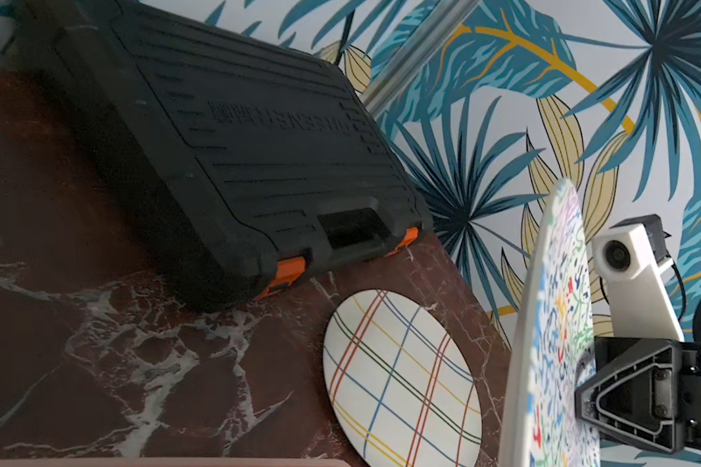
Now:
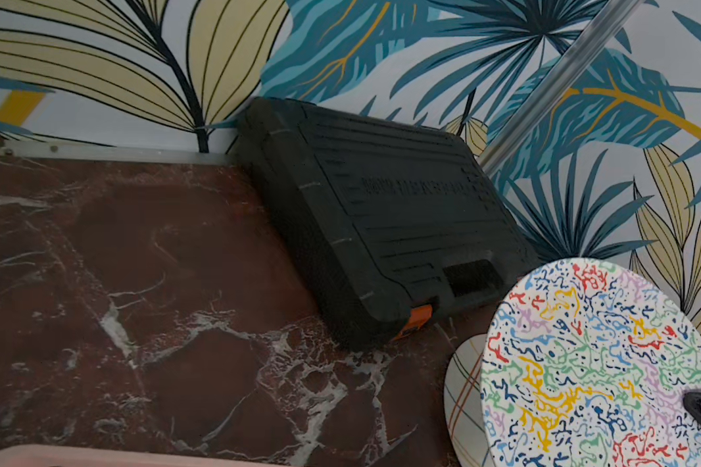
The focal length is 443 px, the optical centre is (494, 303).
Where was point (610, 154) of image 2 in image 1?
[503, 102]
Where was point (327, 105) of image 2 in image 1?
[156, 4]
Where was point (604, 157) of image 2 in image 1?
[497, 105]
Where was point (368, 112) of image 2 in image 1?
[216, 22]
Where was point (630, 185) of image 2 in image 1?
[523, 137]
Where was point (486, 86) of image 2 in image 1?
[367, 10]
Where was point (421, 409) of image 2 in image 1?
[296, 375]
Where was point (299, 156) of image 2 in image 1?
[113, 64]
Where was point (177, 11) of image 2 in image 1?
out of view
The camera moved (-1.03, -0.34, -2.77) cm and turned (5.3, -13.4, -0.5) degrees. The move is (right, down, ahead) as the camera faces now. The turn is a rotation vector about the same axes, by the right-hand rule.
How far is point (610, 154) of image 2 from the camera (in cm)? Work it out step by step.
In image 1: (503, 102)
Lens distortion: small, but non-square pixels can throw off triangulation
Depth by eye ≈ 79.6 cm
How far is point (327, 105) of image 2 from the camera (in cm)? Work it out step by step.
In image 1: (156, 4)
Lens distortion: small, but non-square pixels can throw off triangulation
Depth by eye ≈ 55.8 cm
